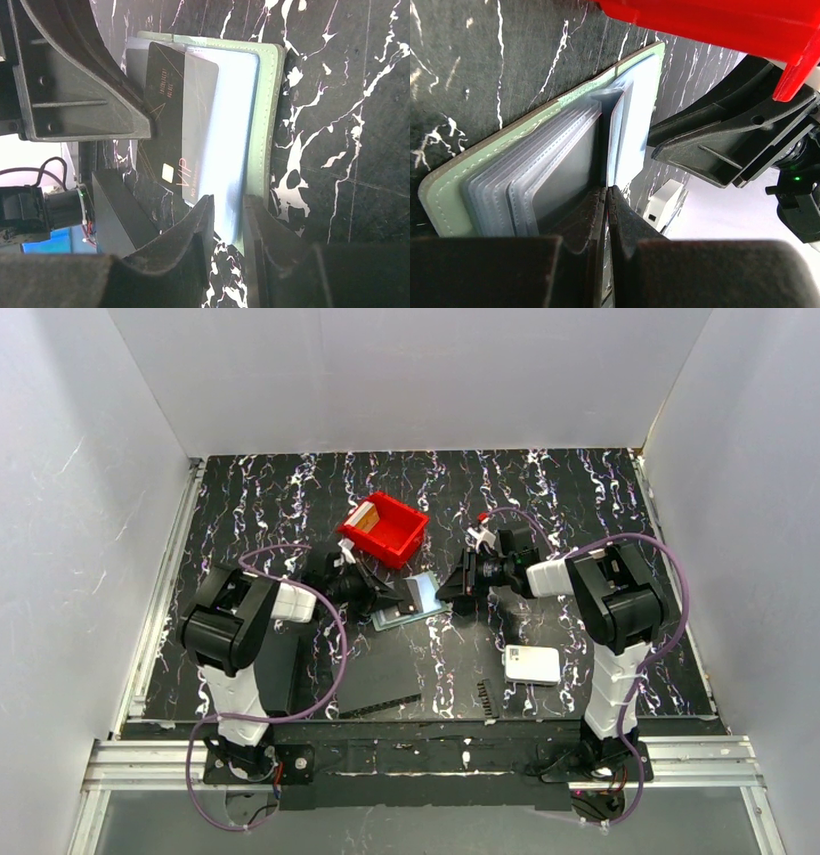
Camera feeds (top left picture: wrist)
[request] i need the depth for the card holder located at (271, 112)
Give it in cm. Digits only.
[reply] 12.8
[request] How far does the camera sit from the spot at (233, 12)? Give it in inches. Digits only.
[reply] 5.9
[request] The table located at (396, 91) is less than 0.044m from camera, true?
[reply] No.
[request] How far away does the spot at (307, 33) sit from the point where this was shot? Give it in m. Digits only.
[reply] 0.113
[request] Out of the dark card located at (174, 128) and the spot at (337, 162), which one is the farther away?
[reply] dark card located at (174, 128)
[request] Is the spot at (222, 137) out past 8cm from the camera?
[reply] Yes.
